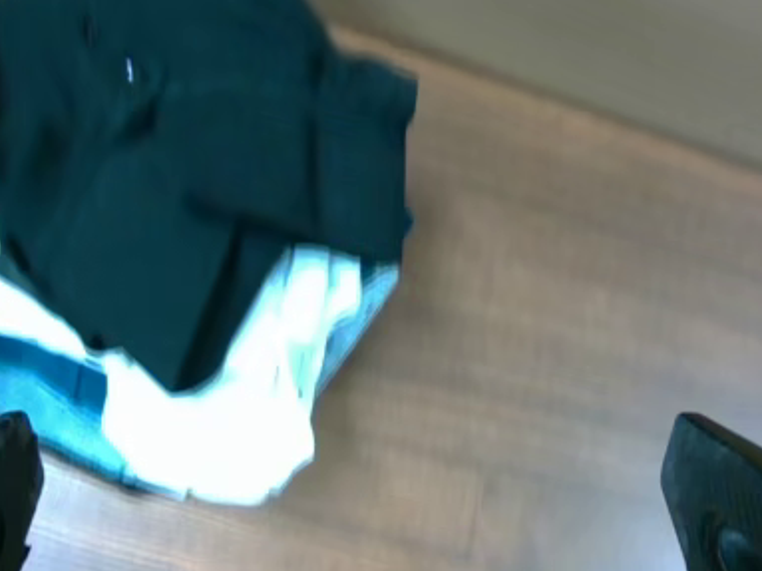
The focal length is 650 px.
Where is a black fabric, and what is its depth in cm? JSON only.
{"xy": [154, 118], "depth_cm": 25.9}
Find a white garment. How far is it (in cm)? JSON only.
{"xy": [211, 442], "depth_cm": 26.9}
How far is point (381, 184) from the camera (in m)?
0.30
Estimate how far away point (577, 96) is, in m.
0.50
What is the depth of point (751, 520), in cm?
7.6
